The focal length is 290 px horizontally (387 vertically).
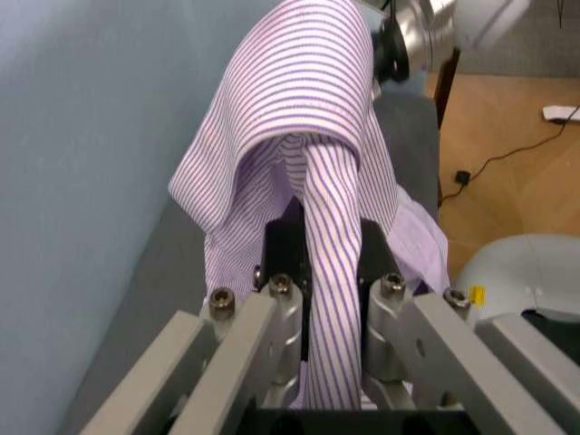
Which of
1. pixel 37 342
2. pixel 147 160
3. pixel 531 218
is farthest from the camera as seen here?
pixel 531 218

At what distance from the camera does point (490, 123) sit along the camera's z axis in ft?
4.11

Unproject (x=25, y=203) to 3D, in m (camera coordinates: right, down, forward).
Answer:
(-0.402, -0.021, 0.450)

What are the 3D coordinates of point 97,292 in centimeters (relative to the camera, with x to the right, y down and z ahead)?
(-36.9, 10.4, 57.0)

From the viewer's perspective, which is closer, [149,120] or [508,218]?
[149,120]

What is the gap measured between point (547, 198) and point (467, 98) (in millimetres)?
476

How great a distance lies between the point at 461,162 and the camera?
117.0 cm

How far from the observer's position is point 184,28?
0.73 meters

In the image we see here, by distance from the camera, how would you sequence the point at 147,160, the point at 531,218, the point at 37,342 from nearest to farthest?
the point at 37,342 < the point at 147,160 < the point at 531,218

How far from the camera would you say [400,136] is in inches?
27.08

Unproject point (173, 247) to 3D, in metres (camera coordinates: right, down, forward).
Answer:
(-0.256, 0.045, 0.663)

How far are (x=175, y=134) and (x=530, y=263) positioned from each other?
875 mm

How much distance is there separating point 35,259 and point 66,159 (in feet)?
0.43

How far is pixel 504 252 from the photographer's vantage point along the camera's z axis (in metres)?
0.71

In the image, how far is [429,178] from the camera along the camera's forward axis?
25.14 inches

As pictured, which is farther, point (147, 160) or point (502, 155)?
point (502, 155)

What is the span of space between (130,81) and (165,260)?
29.0 cm

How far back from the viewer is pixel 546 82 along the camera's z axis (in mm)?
1338

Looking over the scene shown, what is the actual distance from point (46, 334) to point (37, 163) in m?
0.21

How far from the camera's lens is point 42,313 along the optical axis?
0.48m

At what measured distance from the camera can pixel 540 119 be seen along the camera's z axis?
123.7 centimetres

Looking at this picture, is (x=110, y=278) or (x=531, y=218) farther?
(x=531, y=218)

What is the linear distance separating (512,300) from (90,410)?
2.818 feet
